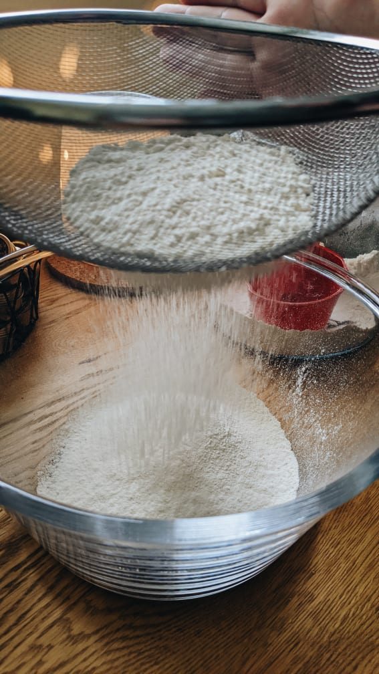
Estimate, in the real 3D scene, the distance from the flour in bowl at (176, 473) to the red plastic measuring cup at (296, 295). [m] Approx. 0.176 m.
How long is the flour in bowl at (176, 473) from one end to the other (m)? Approx. 0.160 m.
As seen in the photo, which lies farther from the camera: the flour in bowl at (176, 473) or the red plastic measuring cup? The red plastic measuring cup.
